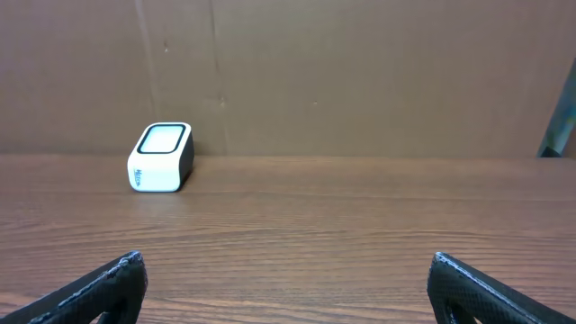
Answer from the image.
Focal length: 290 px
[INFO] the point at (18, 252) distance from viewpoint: 0.37 metres
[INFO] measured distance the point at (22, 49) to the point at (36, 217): 0.39 metres
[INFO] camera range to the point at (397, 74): 0.57 metres
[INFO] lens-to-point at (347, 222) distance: 0.42 metres
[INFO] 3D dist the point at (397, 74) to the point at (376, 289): 0.41 metres
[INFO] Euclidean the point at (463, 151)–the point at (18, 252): 0.78 metres
